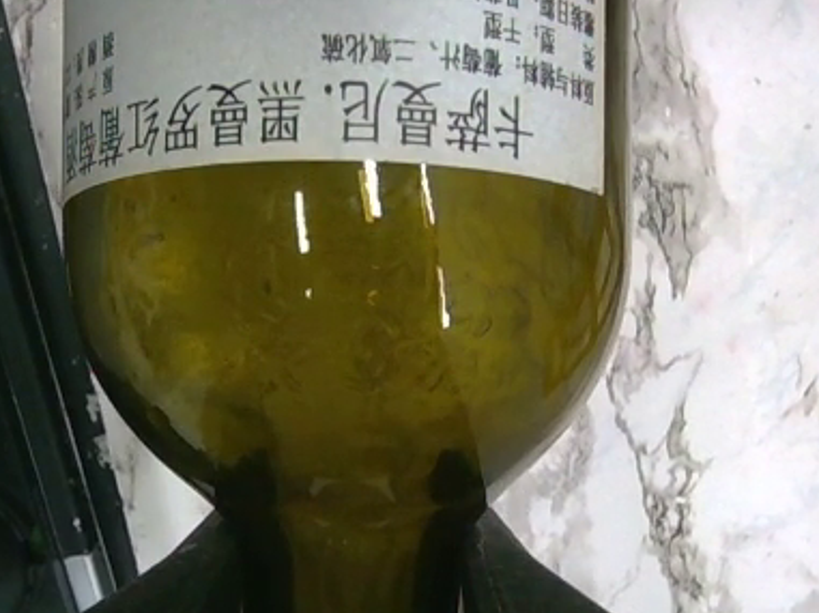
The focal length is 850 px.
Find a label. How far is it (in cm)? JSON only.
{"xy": [259, 16], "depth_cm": 8.0}
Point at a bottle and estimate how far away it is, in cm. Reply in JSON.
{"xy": [345, 102], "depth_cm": 7.9}
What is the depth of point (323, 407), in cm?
9.0
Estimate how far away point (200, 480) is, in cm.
10.5
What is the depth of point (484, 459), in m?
0.100
